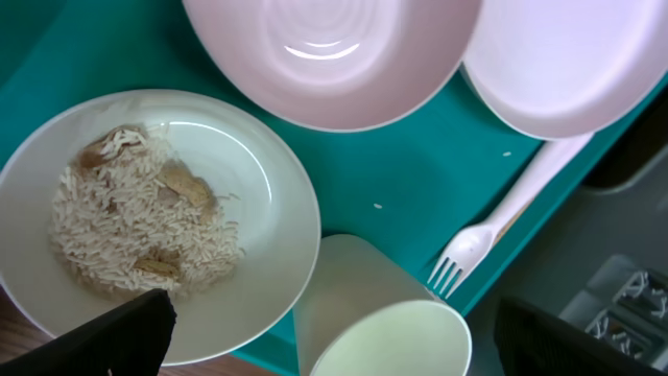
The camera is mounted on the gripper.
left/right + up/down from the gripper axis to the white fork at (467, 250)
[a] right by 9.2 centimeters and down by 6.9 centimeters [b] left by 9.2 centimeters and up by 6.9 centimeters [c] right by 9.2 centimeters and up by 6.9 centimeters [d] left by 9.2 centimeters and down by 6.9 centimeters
[a]
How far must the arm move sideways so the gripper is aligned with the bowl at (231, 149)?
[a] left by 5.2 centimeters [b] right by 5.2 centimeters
[a]
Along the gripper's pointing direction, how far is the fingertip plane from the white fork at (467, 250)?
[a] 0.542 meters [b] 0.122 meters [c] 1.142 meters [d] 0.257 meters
[b]
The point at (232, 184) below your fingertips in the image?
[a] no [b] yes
[a]
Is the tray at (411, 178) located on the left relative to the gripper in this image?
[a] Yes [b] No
[b]
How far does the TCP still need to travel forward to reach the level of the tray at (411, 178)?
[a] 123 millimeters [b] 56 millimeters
[a]
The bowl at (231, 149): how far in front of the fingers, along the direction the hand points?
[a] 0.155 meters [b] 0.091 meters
[b]
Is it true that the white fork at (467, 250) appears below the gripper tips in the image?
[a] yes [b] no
[b]
